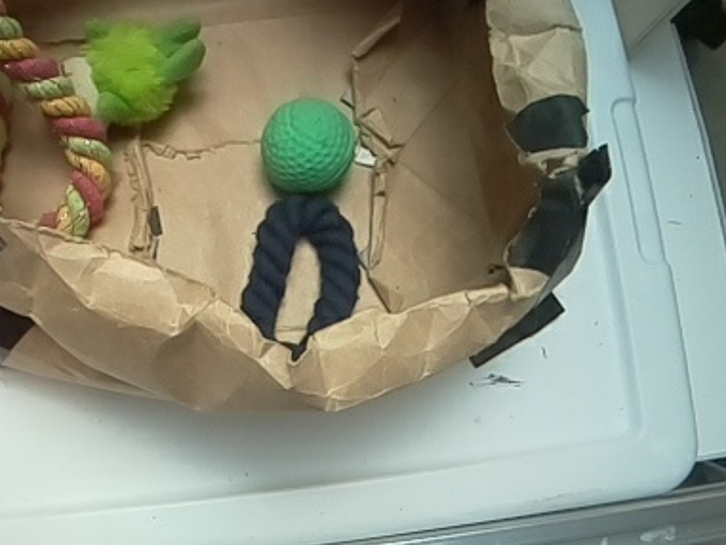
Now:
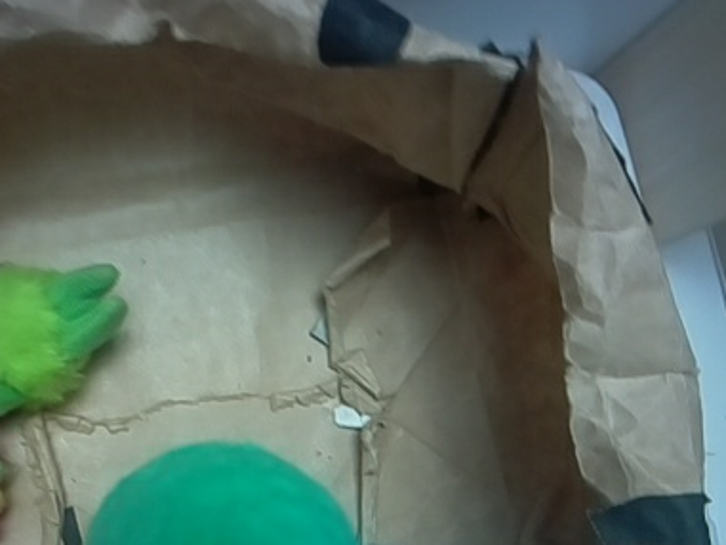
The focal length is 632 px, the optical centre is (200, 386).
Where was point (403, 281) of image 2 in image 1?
[414, 62]
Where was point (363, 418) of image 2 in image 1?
[376, 159]
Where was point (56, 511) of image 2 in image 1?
[146, 204]
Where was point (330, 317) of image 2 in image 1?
[355, 82]
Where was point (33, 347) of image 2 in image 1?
[139, 67]
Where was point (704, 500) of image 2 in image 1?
[581, 107]
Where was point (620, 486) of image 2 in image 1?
[522, 100]
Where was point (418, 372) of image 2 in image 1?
[422, 129]
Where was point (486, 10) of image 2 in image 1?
out of view
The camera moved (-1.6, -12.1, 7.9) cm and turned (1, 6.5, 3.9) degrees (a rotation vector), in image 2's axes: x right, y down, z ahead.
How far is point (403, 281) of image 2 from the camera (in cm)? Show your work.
Match in image 1: (414, 62)
Lens distortion: too large to triangulate
Depth by eye ≈ 23.5 cm
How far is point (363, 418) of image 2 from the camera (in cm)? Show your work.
Match in image 1: (376, 159)
Lens distortion: small
With the camera's turn undone = (376, 159) rotated by (-1, -6.5, -3.9) degrees = (285, 168)
Disparity in y = 168 - 418 = -250 px
Pixels from centre = 168 - 386 = -218 px
Depth = (focal length * move down - pixels from centre * move ahead) / disparity = (632 * (-12.1) - (-218) * 7.9) / (-250) = (-7647.2 - (-1722.2)) / (-250) = -5925 / (-250) = 23.7 cm
